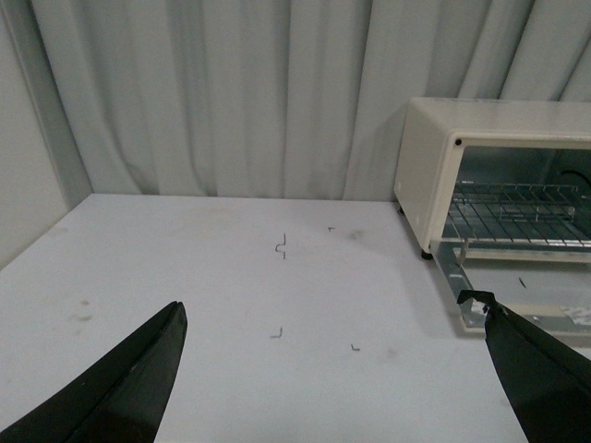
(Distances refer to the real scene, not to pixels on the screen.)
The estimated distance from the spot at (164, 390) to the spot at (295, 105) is 55.8 cm.
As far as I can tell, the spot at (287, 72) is 57.0 cm from the camera.
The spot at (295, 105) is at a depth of 59.3 cm.
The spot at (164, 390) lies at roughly 8.8 cm from the camera.
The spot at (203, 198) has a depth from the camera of 71.3 cm.
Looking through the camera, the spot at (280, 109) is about 60.2 cm away.
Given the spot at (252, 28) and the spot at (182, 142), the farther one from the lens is the spot at (182, 142).
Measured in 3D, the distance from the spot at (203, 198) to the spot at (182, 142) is 12.3 cm.
